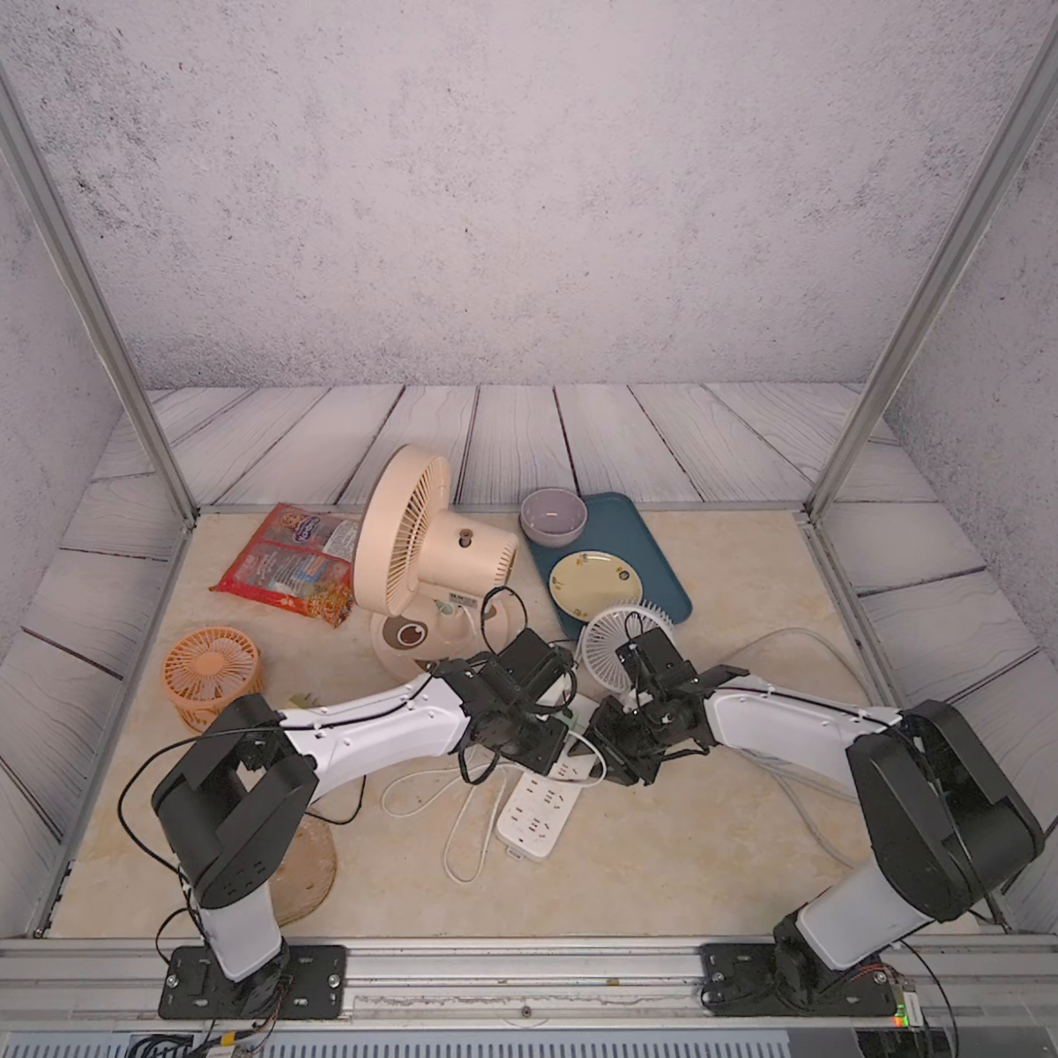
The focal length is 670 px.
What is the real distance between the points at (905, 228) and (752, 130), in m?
0.27
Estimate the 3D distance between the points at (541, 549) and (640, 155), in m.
0.59
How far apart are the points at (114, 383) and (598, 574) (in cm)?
82.8
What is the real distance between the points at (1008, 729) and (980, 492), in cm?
30.7
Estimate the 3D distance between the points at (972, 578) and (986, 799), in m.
0.56
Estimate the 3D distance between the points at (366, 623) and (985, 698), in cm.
86.8
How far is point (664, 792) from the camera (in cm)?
89.0
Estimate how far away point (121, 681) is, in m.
1.05
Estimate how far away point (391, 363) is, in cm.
105.5
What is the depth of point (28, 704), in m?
0.82
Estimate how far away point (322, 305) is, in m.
0.98
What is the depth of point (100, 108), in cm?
78.9
